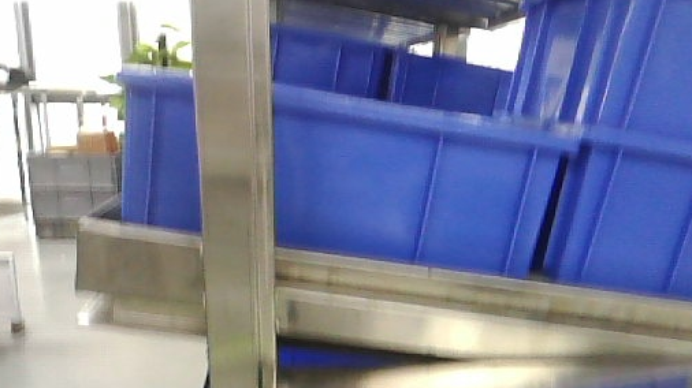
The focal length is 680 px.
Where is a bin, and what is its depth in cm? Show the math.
Location: (673, 219)
Edge pixels: (660, 292), (682, 142)
Apparent span = sqrt((682 - 660)**2 + (292 - 142)**2) = 152 px
Real span ~ 16.3 cm
Distance from the camera = focal length * real span / apparent span = 680 * 16.3 / 152 = 72.9 cm
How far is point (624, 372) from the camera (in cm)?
63.5
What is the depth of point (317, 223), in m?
0.72
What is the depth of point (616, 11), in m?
0.69
